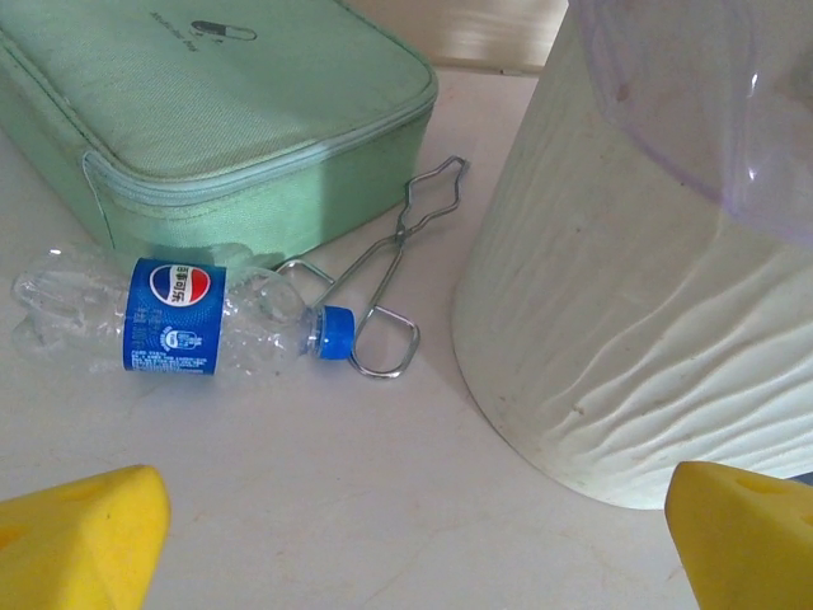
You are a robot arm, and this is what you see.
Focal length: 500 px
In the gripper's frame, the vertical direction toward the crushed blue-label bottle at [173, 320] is down.
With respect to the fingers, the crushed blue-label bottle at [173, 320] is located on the left.
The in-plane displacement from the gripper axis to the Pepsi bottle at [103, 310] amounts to 138 mm left and 27 mm down.
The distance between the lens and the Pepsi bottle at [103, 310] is 222 mm.
